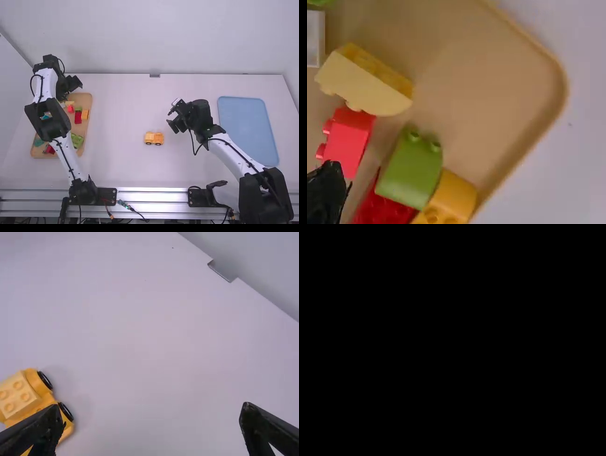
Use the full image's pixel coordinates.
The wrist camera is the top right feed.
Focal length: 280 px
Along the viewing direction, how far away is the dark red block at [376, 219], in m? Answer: 0.187 metres.
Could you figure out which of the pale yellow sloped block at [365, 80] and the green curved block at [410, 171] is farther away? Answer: The green curved block.
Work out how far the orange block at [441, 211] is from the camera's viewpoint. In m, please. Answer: 0.195 metres.
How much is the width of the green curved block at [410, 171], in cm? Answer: 3.4 centimetres.
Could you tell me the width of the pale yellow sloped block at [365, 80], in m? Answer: 0.033 metres.
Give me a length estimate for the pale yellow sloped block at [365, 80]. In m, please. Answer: 0.050 metres.
